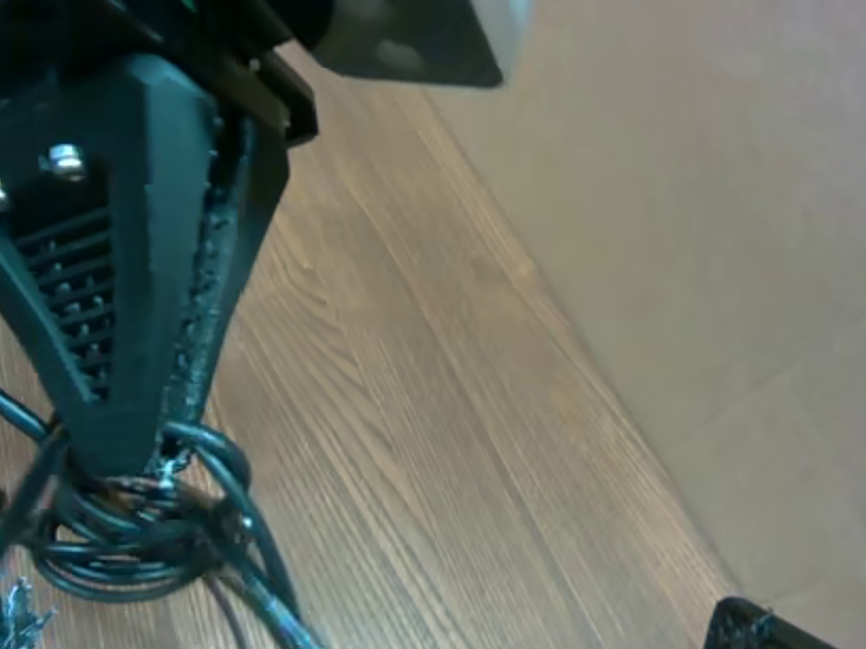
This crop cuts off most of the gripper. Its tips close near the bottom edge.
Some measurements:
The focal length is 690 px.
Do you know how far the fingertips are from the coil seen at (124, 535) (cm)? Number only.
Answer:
7.2
